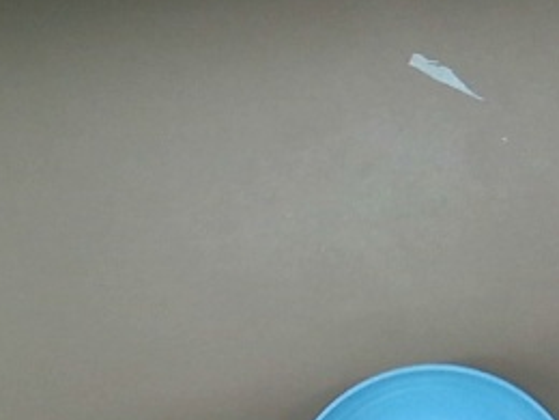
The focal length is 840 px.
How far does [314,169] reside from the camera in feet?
1.84

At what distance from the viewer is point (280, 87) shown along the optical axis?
22.35 inches

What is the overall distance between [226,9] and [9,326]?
0.26m

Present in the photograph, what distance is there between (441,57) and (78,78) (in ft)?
0.80

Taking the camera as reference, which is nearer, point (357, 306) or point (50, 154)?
point (357, 306)

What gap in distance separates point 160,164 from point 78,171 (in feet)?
0.18

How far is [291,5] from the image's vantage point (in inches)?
22.46

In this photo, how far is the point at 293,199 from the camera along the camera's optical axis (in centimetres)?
56.1

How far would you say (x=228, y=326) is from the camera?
56.2 centimetres

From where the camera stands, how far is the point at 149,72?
582 mm

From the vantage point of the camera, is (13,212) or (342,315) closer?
(342,315)

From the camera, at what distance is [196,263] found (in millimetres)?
568

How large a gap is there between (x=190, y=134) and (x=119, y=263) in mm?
99

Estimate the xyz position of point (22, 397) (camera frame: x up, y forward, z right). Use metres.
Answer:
(-0.128, 0.580, -0.172)

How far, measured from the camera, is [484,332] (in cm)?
53.6

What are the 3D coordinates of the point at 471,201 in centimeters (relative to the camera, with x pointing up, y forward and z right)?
(0.5, 54.3, 12.8)

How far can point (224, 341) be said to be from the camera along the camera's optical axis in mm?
561

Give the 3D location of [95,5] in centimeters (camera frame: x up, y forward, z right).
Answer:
(13.5, 59.0, -12.1)

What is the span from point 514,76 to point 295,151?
15.4 centimetres
